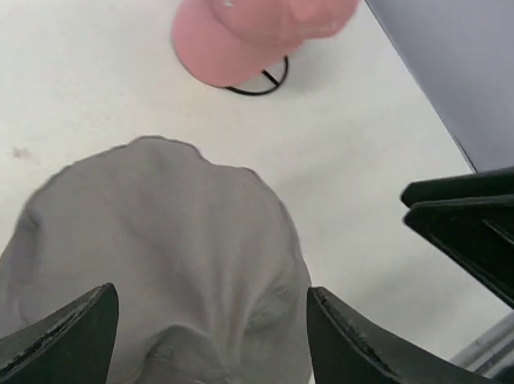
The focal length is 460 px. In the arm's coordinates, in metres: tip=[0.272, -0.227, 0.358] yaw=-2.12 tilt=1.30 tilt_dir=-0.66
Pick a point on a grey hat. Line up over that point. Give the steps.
Grey hat: at (164, 294)
Going straight down, the gripper lands at: (166, 332)
Offset right in the picture ≈ -0.001 m
Offset up in the picture ≈ 0.019 m
Picture right, in the arm's axes = (cos(yaw), sin(yaw)) = (cos(-2.12), sin(-2.12)) = (-0.522, -0.853)
Picture up, in the arm's axes = (-sin(yaw), cos(yaw)) = (0.853, -0.522)
Move = offset right × picture right + offset up × picture up = -0.001 × (-0.522, -0.853) + 0.019 × (0.853, -0.522) = (0.017, -0.009) m
Target = tip + move = (0.272, -0.227) + (0.017, -0.009) = (0.289, -0.236) m
Distance to move = √(0.017² + (-0.009)²) = 0.019 m
Lined up already (within 0.02 m)? 0.019 < 0.02, so yes
